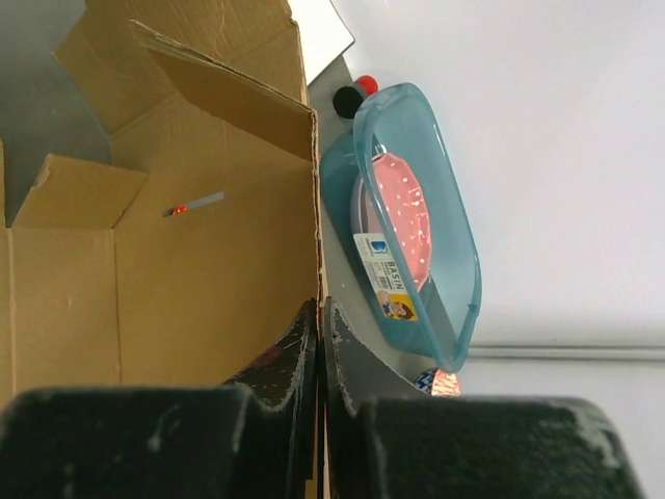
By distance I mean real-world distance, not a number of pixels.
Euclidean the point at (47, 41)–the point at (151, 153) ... 4.3 in
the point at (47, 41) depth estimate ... 10.1 in
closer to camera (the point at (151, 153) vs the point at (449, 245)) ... the point at (151, 153)
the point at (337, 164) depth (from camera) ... 18.8 in
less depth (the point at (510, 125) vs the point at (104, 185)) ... the point at (104, 185)
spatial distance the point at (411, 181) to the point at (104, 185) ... 18.5 in
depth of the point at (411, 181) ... 24.2 in
